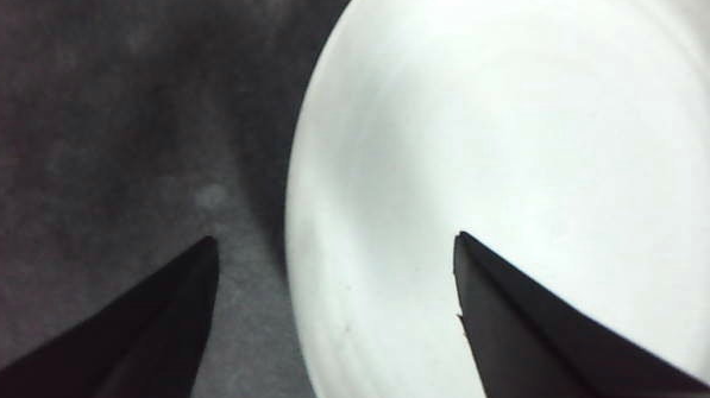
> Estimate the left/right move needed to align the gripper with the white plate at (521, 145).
right by 6.4 centimetres
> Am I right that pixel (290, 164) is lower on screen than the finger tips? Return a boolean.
false
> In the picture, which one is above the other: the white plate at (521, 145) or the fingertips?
the white plate at (521, 145)
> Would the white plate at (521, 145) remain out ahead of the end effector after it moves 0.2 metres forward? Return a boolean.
false
